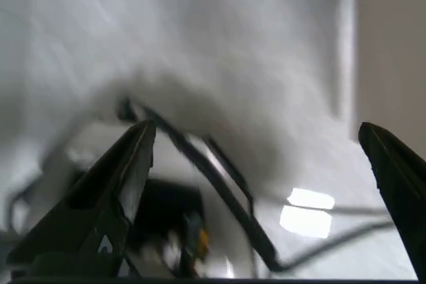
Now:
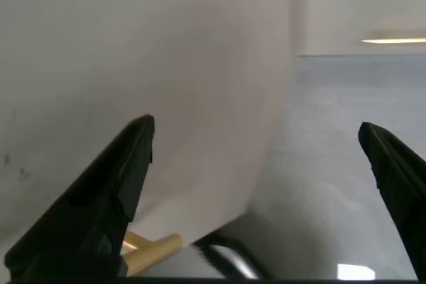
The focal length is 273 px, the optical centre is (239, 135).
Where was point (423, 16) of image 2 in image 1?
out of view
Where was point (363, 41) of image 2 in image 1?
out of view
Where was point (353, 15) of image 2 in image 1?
out of view
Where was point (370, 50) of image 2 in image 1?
out of view
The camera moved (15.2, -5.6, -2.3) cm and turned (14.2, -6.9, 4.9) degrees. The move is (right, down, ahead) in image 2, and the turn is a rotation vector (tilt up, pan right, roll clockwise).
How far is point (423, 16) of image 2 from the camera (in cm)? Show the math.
Same point in image 1: out of view, so can't triangulate
Depth ~ 44.4 cm
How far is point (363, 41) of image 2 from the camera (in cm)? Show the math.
Same point in image 1: out of view, so can't triangulate
Depth ~ 52.9 cm
